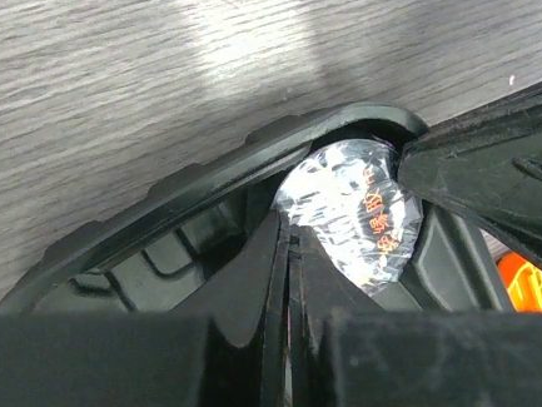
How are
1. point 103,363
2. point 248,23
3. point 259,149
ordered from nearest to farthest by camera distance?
1. point 103,363
2. point 259,149
3. point 248,23

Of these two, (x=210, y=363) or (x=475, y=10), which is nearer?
(x=210, y=363)

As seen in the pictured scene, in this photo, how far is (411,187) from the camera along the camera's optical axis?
15.6 centimetres

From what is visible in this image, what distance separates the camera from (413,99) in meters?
0.189

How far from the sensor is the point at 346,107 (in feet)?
0.479

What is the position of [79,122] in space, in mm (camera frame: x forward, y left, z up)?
(154, 54, 23)

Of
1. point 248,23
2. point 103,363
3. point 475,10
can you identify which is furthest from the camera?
point 475,10

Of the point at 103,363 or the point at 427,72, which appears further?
the point at 427,72

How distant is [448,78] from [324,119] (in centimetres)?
7.3

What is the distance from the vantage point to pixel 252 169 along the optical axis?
142mm

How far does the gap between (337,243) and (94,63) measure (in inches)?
3.37

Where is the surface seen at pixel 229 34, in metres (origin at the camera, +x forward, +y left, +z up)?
(0.161, 0.012, 0.051)

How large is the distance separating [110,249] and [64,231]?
0.108 feet

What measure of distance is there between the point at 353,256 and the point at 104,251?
0.233 ft

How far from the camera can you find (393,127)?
0.152m

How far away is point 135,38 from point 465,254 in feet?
0.402

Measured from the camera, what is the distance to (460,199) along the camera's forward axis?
148 mm

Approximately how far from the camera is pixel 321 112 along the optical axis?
0.152 m

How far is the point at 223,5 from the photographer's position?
15.8 centimetres

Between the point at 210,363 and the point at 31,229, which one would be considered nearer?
the point at 210,363

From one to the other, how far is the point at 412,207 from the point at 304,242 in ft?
0.171

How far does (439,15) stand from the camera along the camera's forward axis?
0.183 m

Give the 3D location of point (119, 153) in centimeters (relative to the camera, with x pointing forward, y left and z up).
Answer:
(16.0, 4.4, 1.5)
